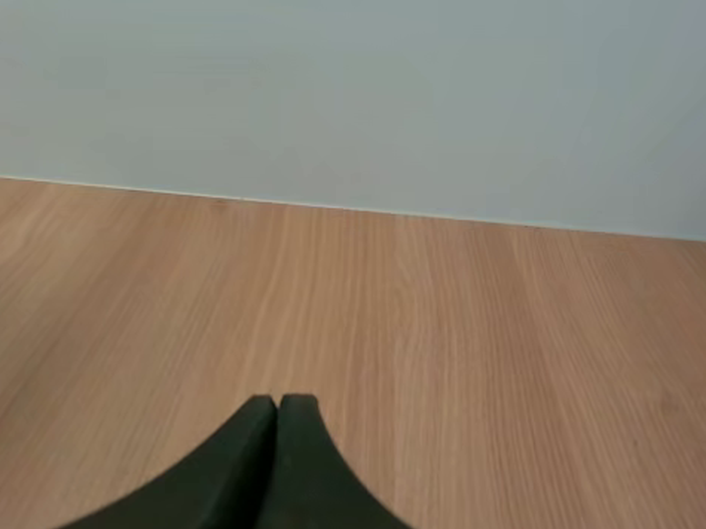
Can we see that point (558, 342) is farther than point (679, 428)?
Yes

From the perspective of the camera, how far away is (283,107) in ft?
1.286

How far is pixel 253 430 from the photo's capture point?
0.321ft

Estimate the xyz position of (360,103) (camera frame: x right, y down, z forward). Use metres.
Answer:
(0.005, -0.109, 0.388)

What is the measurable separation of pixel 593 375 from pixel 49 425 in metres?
0.275

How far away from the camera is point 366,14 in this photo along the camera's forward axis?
35.4 cm

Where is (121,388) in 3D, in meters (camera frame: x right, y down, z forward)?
(-0.114, 0.061, 0.282)

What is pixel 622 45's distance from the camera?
14.07 inches

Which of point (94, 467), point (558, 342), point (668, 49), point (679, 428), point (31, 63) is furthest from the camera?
point (31, 63)

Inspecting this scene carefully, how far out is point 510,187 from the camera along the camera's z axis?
0.419m

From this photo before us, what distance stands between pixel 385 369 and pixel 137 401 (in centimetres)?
12.5

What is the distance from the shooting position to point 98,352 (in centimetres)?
29.9

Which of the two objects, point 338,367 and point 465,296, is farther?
point 465,296

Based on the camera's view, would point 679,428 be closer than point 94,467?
No

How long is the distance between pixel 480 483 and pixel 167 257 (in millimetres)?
235

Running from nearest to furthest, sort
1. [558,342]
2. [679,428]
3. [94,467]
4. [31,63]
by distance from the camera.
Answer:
[94,467] → [679,428] → [558,342] → [31,63]

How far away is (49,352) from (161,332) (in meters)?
0.056

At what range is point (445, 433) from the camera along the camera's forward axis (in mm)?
275

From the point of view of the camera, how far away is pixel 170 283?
0.351 metres

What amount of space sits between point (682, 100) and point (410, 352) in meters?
0.248

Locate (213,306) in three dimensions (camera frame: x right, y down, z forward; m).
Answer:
(-0.082, 0.025, 0.336)

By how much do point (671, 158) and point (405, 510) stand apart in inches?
12.20

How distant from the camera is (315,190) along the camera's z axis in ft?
1.408
